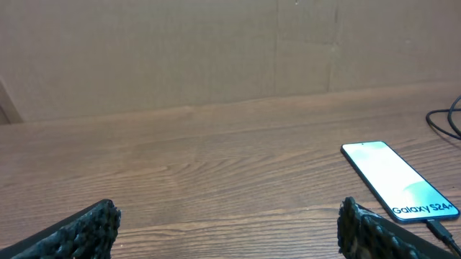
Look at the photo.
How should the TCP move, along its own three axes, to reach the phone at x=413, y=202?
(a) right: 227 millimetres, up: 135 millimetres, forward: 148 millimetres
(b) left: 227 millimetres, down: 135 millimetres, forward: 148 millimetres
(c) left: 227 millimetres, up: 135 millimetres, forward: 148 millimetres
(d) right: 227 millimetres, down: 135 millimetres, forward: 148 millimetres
(d) right: 227 millimetres, down: 135 millimetres, forward: 148 millimetres

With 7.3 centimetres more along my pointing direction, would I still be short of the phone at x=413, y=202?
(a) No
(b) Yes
(b) Yes

